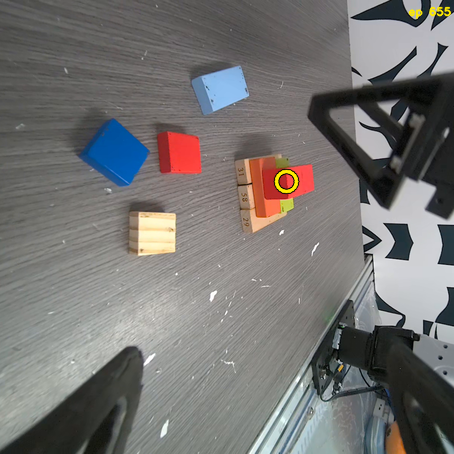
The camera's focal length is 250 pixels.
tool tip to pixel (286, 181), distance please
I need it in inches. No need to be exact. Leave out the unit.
7

